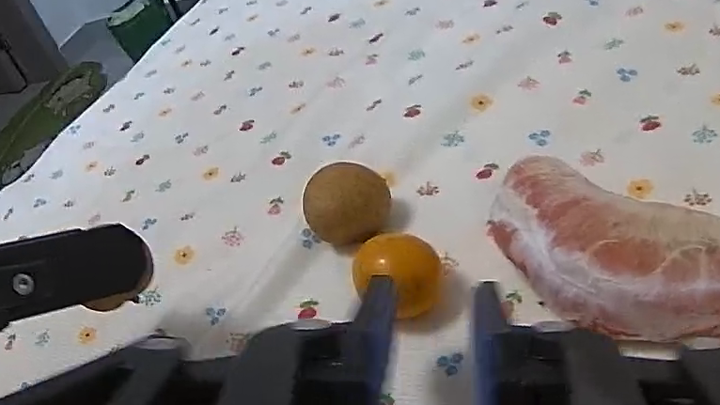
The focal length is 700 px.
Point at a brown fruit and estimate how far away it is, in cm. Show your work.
Location: (345, 204)
Edges: (304, 210), (389, 193)
Span in the image = √((389 − 304)² + (210 − 193)²) = 87 px
Real span ≈ 2.8 cm
Distance = focal length × real span / span in the image = 700 × 2.8 / 87 = 22.5 cm
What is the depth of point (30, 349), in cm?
22.9
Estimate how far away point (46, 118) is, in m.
2.263
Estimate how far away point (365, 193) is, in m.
0.218
